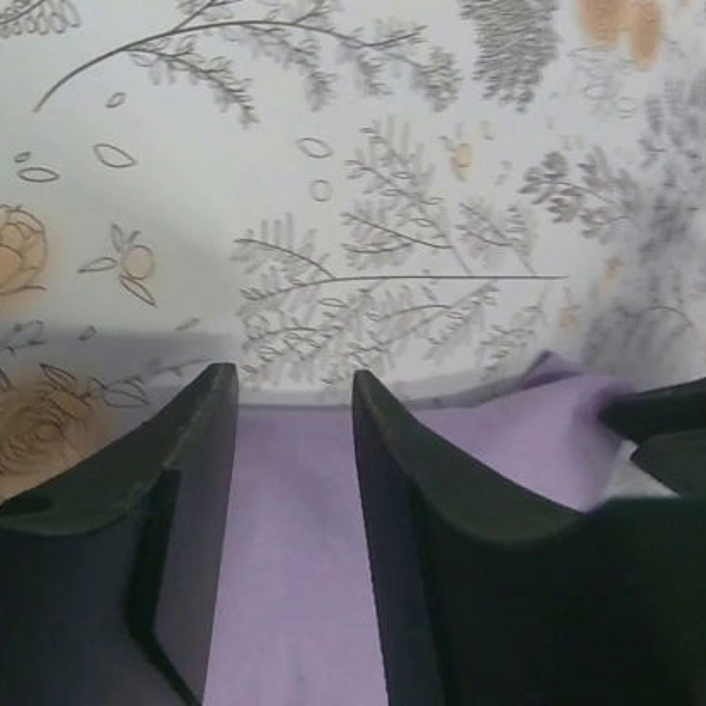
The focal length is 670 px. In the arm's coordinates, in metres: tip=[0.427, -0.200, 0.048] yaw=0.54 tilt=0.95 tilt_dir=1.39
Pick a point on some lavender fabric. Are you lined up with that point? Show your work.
Lavender fabric: at (295, 619)
Going straight down, the gripper lands at: (221, 358)
Gap right in the image ≈ 0.015 m
Gap up in the image ≈ -0.076 m
Image right, in the arm's axes = (cos(yaw), sin(yaw)) = (cos(0.54), sin(0.54)) = (0.858, 0.514)
Image up, in the arm's axes = (-sin(yaw), cos(yaw)) = (-0.514, 0.858)
Move = gap right × image right + gap up × image up = 0.015 × (0.858, 0.514) + (-0.076) × (-0.514, 0.858) = (0.052, -0.057) m
Goal = tip + move = (0.427, -0.200) + (0.052, -0.057) = (0.479, -0.257) m
Length of the move = √(0.052² + (-0.057)²) = 0.077 m
Lined up (within 0.02 m)? 0.077 ≥ 0.02, so no
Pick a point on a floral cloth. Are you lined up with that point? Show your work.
Floral cloth: at (106, 142)
Going straight down, the gripper lands at: (221, 358)
Gap right in the image ≈ -0.029 m
Gap up in the image ≈ 0.052 m
Image right, in the arm's axes = (cos(yaw), sin(yaw)) = (cos(0.54), sin(0.54)) = (0.858, 0.514)
Image up, in the arm's axes = (-sin(yaw), cos(yaw)) = (-0.514, 0.858)
Move = gap right × image right + gap up × image up = -0.029 × (0.858, 0.514) + 0.052 × (-0.514, 0.858) = (-0.052, 0.030) m
Goal = tip + move = (0.427, -0.200) + (-0.052, 0.030) = (0.375, -0.170) m
Length of the move = √((-0.052)² + 0.030²) = 0.060 m
Lined up (within 0.02 m)? 0.060 ≥ 0.02, so no
